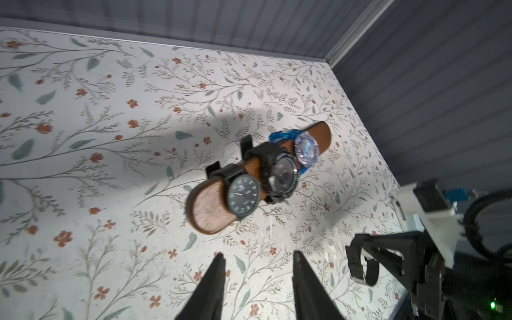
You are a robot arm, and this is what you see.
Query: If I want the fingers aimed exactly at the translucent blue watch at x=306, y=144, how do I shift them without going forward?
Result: right: 6.5 cm, up: 0.1 cm
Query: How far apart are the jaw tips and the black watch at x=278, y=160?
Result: about 11.2 cm
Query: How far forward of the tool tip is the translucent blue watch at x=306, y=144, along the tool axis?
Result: about 14.9 cm
